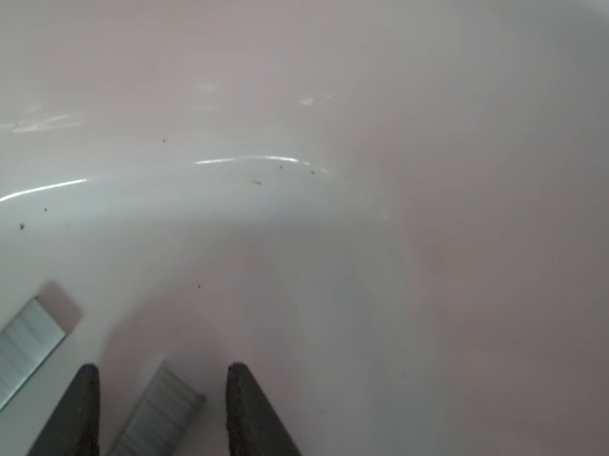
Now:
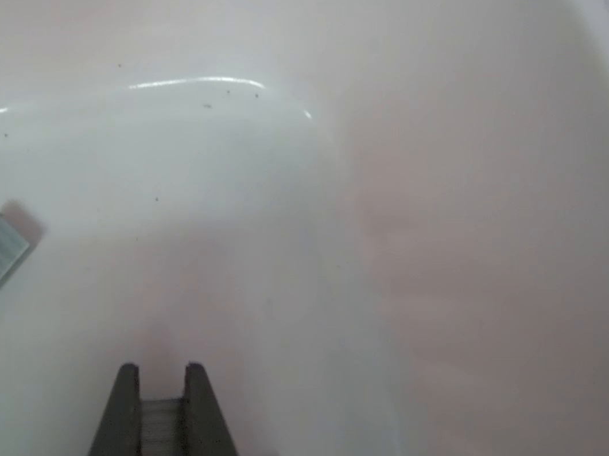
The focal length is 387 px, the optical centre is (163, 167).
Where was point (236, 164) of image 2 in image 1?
[286, 250]
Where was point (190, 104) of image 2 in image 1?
[237, 181]
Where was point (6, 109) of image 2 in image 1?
[46, 184]
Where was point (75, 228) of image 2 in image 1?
[112, 313]
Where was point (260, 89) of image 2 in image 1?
[316, 166]
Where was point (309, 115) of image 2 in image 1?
[370, 196]
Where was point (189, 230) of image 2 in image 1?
[232, 321]
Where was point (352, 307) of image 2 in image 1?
[416, 424]
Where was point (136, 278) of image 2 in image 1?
[174, 373]
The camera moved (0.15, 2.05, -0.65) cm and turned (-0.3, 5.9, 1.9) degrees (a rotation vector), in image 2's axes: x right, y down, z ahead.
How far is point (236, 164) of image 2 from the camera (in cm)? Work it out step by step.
In image 1: (286, 250)
Lens distortion: small
With the camera's turn undone = (286, 250) rotated by (0.3, -5.9, -1.9) degrees = (246, 242)
Disparity in y = 242 - 164 = 78 px
Pixels from centre = 242 - 167 = 75 px
Depth = (focal length * move down - pixels from centre * move ahead) / disparity = (387 * 2.05 - 75 * (-0.65)) / 78 = (793.35 - (-48.75)) / 78 = 842.1 / 78 = 10.8 cm
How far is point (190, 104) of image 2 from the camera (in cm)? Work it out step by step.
In image 1: (237, 181)
Lens distortion: small
With the camera's turn undone = (237, 181) rotated by (0.3, -5.9, -1.9) degrees = (197, 177)
Disparity in y = 177 - 104 = 73 px
Pixels from centre = 177 - 167 = 10 px
Depth = (focal length * move down - pixels from centre * move ahead) / disparity = (387 * 2.05 - 10 * (-0.65)) / 73 = (793.35 - (-6.5)) / 73 = 799.85 / 73 = 11.0 cm
